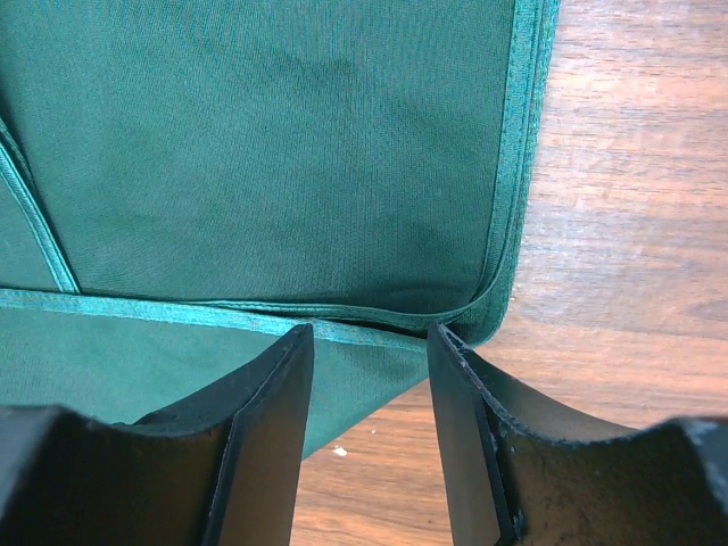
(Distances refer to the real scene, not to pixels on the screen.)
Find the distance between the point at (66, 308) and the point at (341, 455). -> 13.7 cm.
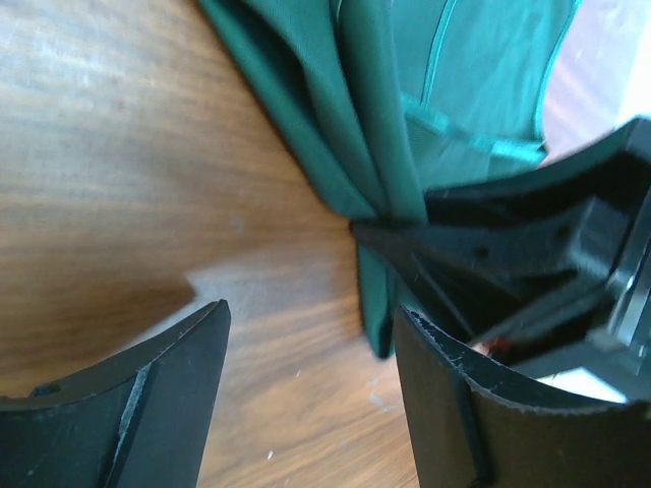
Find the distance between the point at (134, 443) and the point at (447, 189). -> 15.9 cm.
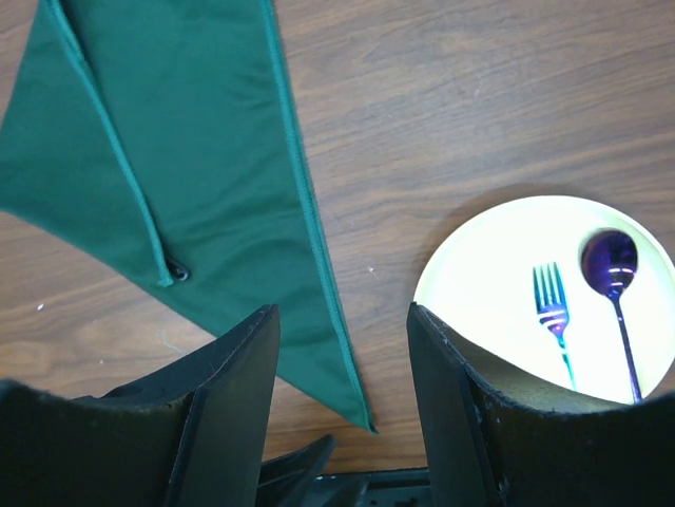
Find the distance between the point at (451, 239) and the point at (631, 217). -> 14.1 cm.
